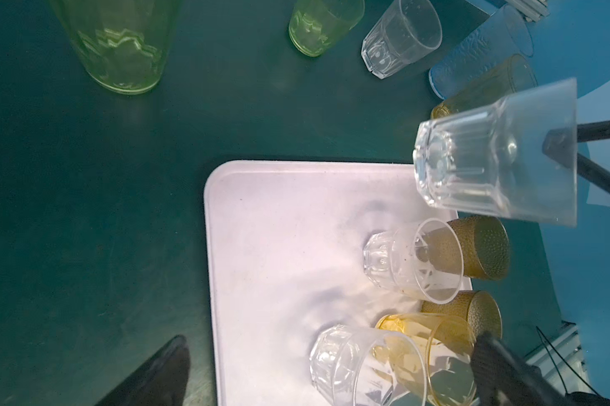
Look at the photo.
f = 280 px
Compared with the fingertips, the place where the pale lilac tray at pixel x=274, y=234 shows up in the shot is higher.
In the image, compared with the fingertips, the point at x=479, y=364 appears lower.
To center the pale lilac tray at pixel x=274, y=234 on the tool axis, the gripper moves 0.06 meters to the left and 0.10 meters down.
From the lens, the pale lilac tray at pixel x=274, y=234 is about 0.30 meters away.
